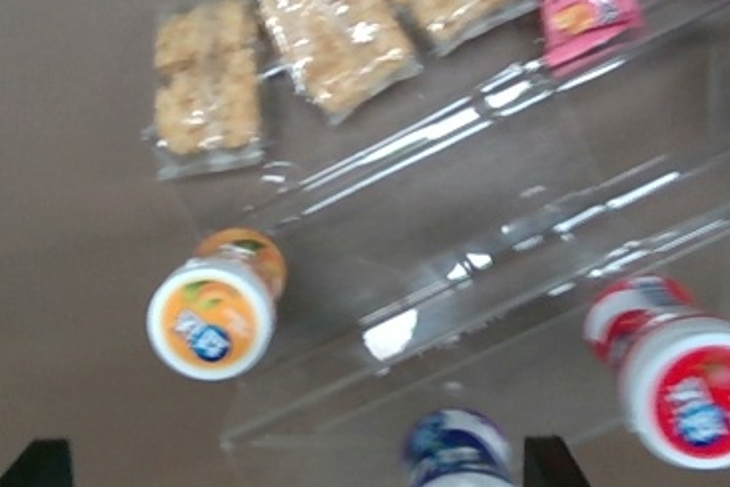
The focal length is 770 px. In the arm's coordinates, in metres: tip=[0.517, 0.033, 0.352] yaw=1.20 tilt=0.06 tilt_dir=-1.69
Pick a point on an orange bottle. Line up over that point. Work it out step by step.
Orange bottle: at (212, 306)
Going straight down, the gripper lands at: (374, 183)
Error right in the picture ≈ -0.068 m
Error up in the picture ≈ -0.031 m
Picture right, in the arm's axes = (cos(yaw), sin(yaw)) = (cos(1.20), sin(1.20)) = (0.362, 0.932)
Picture up, in the arm's axes = (-sin(yaw), cos(yaw)) = (-0.932, 0.362)
Move = error right × picture right + error up × picture up = -0.068 × (0.362, 0.932) + (-0.031) × (-0.932, 0.362) = (0.004, -0.075) m
New position = tip + move = (0.517, 0.033) + (0.004, -0.075) = (0.521, -0.042) m
Distance to move = √(0.004² + (-0.075)²) = 0.075 m
Already lined up (within 0.02 m)? 0.075 ≥ 0.02, so no
